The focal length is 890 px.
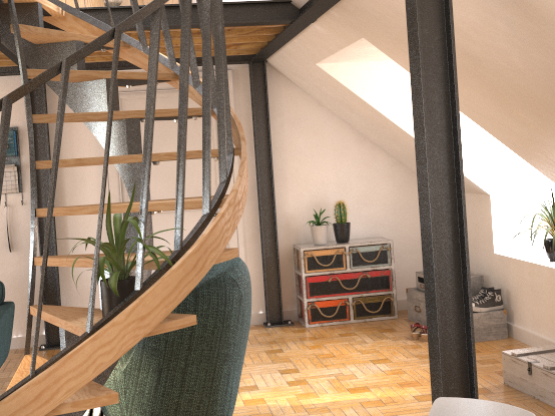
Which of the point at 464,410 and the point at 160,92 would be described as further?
the point at 160,92

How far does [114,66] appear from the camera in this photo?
3438 millimetres

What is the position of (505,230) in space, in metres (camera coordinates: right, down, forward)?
(1.82, 0.17, 7.08)

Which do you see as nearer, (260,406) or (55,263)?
(55,263)

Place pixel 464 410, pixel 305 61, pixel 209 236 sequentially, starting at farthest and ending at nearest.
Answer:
pixel 305 61, pixel 209 236, pixel 464 410

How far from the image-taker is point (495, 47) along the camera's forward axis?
13.6 ft

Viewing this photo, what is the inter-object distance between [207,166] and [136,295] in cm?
68

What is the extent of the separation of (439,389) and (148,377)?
1822 millimetres

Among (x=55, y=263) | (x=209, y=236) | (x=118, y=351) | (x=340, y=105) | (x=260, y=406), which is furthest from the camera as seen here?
(x=340, y=105)

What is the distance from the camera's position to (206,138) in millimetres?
3900

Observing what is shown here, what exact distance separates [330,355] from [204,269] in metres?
3.16

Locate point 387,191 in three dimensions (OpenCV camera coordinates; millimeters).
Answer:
(1017, -150, 8217)

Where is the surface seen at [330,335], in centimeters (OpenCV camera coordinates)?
(44, 105, 739)

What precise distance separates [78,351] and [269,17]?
117 inches

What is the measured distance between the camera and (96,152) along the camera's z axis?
7782 millimetres

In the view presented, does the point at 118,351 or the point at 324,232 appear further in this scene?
the point at 324,232

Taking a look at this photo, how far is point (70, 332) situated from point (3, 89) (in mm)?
4388

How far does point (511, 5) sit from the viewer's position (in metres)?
3.61

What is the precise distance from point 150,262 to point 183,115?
632 millimetres

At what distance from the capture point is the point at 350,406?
17.5ft

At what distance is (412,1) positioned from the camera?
3.25m

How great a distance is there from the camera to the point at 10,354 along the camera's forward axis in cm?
753

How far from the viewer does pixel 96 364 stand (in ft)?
11.0
